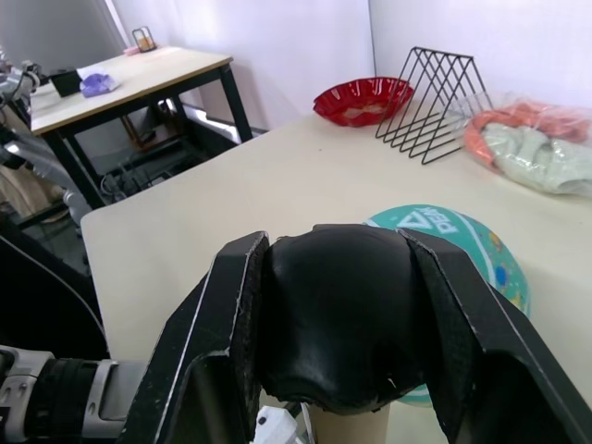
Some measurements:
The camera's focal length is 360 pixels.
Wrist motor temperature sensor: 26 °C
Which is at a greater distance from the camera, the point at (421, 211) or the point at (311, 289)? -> Probably the point at (421, 211).
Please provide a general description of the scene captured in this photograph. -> A black gripper holds a dark, glossy object in the foreground above a pale tabletop. Farther back on the table are a red dish, a black wire rack and a clear plastic bag with orange and pale green contents. Another table with a few items on it and parts of robotic equipment are visible to the left.
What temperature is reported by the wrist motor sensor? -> The wrist motor sensor reports a temperature of 26 °C.
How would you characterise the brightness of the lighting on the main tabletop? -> Bright and fairly even
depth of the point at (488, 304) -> About 6.4 cm.
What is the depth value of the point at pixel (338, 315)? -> Somewhere near 7.0 cm.
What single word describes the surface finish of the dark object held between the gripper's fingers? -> Glossy
